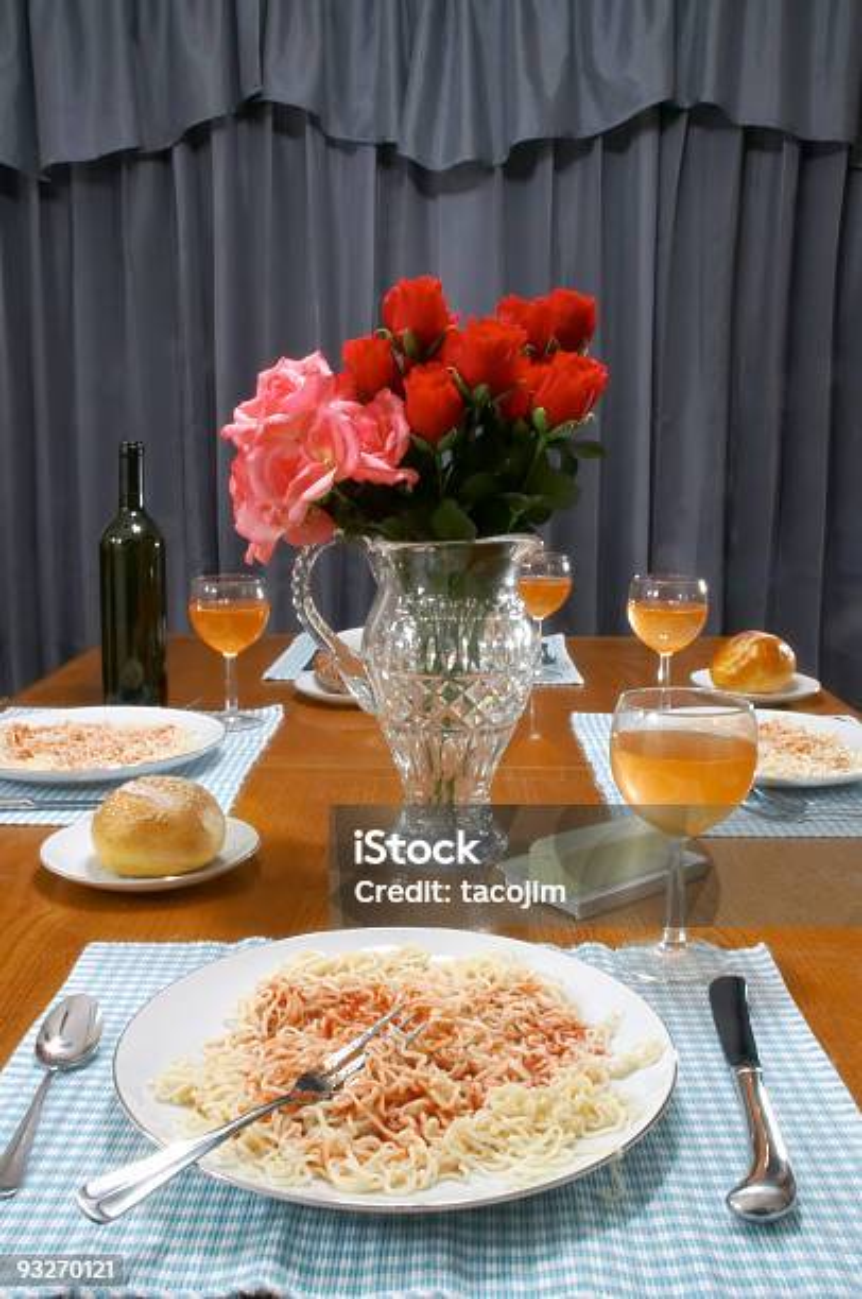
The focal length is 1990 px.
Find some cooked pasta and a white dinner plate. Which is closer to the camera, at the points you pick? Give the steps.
Cooked pasta: pixel (419, 1092), depth ≈ 100.5 cm
White dinner plate: pixel (247, 966), depth ≈ 116.0 cm
Compare the depths: 100.5 < 116.0
Closer to the camera: cooked pasta
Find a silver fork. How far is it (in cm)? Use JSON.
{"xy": [190, 1151], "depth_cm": 93.5}
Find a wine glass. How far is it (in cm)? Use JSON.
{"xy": [680, 797], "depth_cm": 121.7}
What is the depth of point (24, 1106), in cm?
103.1
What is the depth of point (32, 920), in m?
1.290
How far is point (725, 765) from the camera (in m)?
1.213
